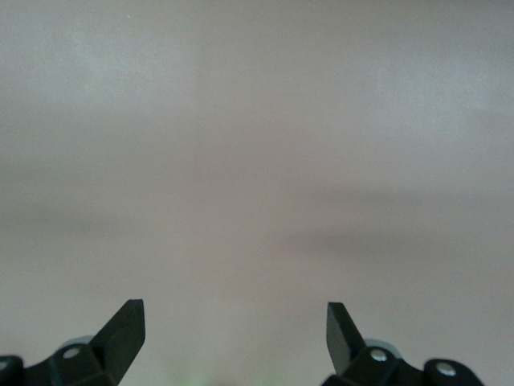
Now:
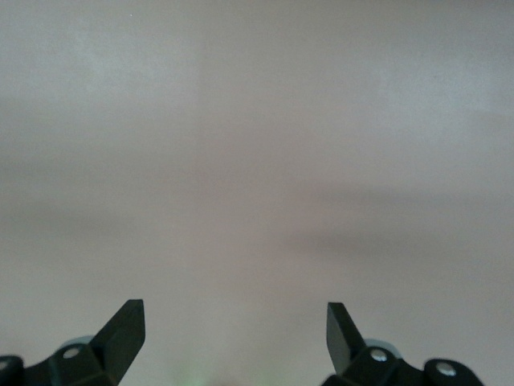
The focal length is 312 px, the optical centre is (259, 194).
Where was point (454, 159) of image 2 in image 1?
[452, 158]
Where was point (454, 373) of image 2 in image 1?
on the gripper
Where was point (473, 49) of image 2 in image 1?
[470, 48]
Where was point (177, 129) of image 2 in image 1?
[175, 129]
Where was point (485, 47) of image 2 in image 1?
[482, 46]
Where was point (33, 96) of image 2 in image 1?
[31, 97]
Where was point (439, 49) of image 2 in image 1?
[436, 48]
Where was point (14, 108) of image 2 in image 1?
[12, 109]
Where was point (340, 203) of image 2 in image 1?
[339, 203]
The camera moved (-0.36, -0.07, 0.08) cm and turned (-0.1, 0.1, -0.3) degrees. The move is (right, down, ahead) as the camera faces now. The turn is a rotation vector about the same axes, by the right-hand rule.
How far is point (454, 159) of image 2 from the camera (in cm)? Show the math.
Match in image 1: (452, 158)
Lens distortion: small
With the camera's turn undone = (452, 158) rotated by (0.1, -0.1, 0.3) degrees = (451, 158)
Shift in x = 451 - 454 = -3 px, too small to triangulate
Depth by eye ≈ 54.0 cm
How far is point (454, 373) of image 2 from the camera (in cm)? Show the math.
Match in image 1: it moves with the camera, so can't triangulate
Depth by eye ≈ 9.2 cm
